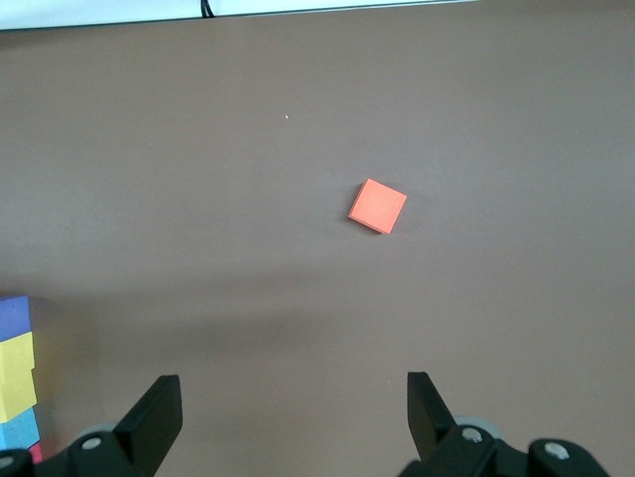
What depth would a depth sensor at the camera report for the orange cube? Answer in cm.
55.2
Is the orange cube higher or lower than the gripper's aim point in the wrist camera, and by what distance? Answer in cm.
up by 6.1
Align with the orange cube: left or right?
right
